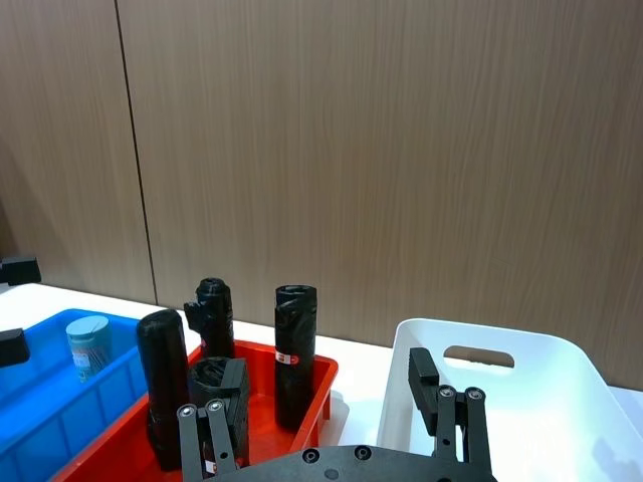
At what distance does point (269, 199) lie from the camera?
0.61 meters

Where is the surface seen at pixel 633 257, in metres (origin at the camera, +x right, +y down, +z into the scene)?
(0.381, 0.019, 0.476)

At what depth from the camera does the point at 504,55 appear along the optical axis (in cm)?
45.6

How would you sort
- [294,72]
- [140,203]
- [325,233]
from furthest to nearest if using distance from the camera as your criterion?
1. [140,203]
2. [325,233]
3. [294,72]

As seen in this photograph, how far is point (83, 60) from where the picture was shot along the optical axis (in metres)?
0.63

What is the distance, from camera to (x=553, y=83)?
44.9 cm

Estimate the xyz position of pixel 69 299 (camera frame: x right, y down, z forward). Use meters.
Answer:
(-0.481, 0.112, 0.756)

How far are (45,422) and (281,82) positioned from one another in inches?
18.84

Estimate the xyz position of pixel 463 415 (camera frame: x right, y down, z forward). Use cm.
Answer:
(5.0, 6.0, 13.5)

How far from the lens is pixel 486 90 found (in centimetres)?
47.3

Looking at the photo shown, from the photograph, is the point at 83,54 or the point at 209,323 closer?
the point at 209,323

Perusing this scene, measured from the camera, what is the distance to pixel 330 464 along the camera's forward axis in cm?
10.5

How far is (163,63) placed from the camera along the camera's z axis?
23.42 inches

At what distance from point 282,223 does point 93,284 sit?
0.43 metres

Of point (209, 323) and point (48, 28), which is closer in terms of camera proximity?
point (209, 323)

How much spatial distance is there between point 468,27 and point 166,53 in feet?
1.40

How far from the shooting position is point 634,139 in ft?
1.44

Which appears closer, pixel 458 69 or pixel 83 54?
pixel 458 69

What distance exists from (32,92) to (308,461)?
81.4 cm

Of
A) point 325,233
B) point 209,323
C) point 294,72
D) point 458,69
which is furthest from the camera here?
point 325,233

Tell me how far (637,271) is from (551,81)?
254 millimetres

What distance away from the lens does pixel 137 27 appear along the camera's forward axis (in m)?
0.59

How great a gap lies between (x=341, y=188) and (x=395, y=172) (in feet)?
0.26
